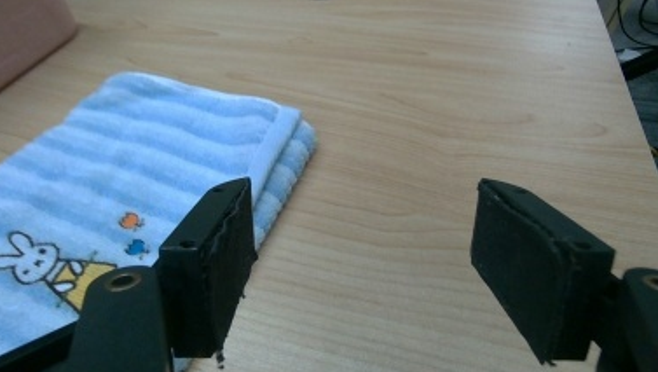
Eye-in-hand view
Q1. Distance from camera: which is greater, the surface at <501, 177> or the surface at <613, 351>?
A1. the surface at <501, 177>

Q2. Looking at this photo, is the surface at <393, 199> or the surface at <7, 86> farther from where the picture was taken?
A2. the surface at <7, 86>

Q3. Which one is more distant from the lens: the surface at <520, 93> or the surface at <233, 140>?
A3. the surface at <520, 93>

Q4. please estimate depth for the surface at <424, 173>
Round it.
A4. 21cm

